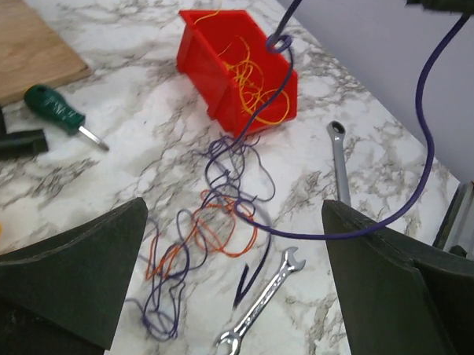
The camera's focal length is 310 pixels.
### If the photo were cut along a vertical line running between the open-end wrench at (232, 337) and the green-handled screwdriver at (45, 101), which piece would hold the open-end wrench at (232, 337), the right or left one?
right

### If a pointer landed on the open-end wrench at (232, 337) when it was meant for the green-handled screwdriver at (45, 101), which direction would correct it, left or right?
left

